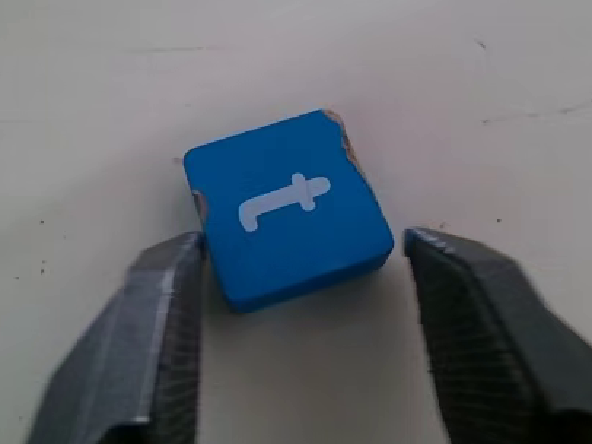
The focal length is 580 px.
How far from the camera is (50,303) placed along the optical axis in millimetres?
106

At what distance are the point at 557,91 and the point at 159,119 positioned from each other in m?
0.09

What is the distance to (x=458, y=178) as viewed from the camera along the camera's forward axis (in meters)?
0.12

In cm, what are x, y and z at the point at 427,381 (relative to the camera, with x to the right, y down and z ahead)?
(2.2, 2.6, 9.6)

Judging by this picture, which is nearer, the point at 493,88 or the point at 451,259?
the point at 451,259

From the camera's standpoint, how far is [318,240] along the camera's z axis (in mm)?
102

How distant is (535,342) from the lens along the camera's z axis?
0.07m

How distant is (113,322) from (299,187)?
1.84 inches

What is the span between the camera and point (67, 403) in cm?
6.2

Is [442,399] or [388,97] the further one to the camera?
[388,97]

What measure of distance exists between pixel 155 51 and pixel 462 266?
0.09 m

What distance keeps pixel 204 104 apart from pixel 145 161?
0.060 ft

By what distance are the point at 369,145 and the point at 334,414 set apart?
0.05m

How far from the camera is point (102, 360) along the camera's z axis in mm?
65

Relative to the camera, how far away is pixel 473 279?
7.8 cm

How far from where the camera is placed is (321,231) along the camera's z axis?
103mm

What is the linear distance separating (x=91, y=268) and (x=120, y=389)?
0.169ft

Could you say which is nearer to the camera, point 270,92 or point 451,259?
point 451,259

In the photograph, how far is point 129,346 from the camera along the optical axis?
0.218 ft

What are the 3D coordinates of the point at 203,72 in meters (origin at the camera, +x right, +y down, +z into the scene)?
(-0.021, -0.034, 0.128)

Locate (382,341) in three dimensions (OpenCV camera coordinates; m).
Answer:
(0.015, 0.021, 0.101)
